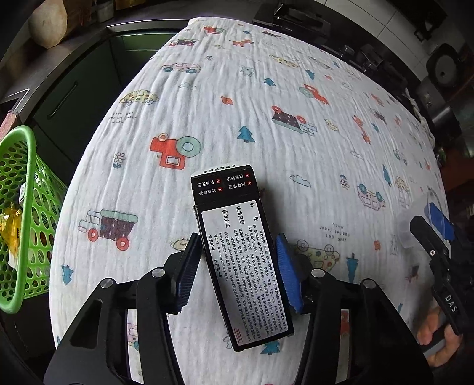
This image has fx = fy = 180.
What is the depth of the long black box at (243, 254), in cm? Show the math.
Physical size ≈ 4.4 cm
Edge pixels: (207, 264), (275, 246)
Size in pixels = √((275 − 207)² + (264 − 246)²) = 70 px
Distance = focal length × physical size ÷ size in pixels = 180 × 4.4 ÷ 70 = 11.3 cm
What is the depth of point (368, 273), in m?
0.143
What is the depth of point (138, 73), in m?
0.175
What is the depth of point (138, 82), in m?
0.168
